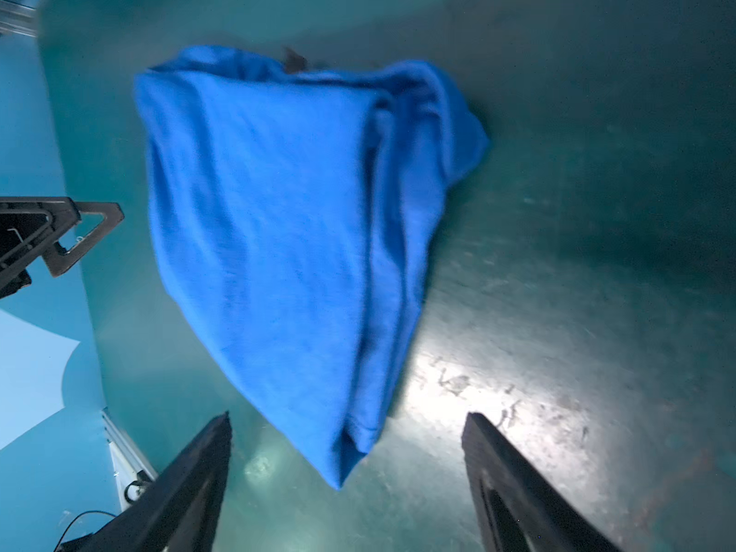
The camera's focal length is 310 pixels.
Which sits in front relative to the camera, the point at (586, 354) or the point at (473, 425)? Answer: The point at (473, 425)
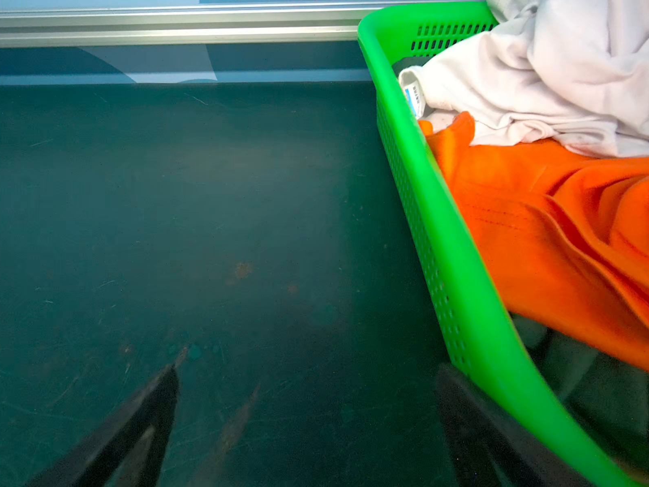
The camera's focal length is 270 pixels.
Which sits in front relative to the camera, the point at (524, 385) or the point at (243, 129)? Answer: The point at (524, 385)
